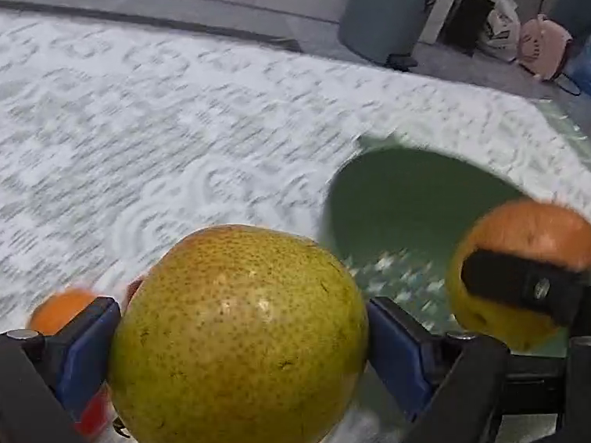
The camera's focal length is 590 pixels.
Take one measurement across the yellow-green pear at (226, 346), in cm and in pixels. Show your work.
Physical size ≈ 5.8 cm
Opposite edges: (111, 345), (367, 349)
Apparent size = sqrt((367 - 111)^2 + (349 - 345)^2) = 256 px
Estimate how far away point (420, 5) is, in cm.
167.1
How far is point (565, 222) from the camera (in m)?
0.201
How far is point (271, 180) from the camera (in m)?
0.437
